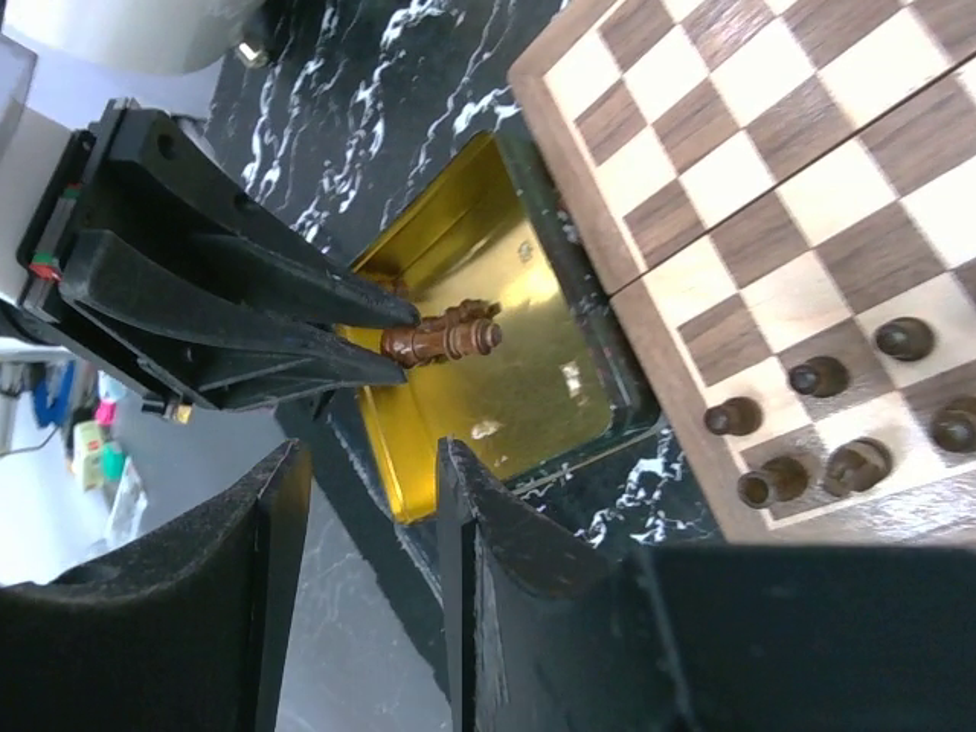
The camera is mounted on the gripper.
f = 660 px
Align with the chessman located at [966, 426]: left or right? Right, judging by the image.
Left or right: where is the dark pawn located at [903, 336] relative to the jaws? Right, I think.
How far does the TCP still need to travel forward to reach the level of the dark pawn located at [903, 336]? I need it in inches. The dark pawn located at [903, 336] is 2.7 inches ahead.
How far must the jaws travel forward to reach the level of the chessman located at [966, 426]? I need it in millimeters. It's 35 millimeters.
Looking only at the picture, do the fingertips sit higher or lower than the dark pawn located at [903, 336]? In the picture, the fingertips appear lower than the dark pawn located at [903, 336].
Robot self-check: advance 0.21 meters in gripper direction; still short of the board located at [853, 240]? Nope
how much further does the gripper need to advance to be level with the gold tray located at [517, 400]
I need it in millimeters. Approx. 154 millimeters.
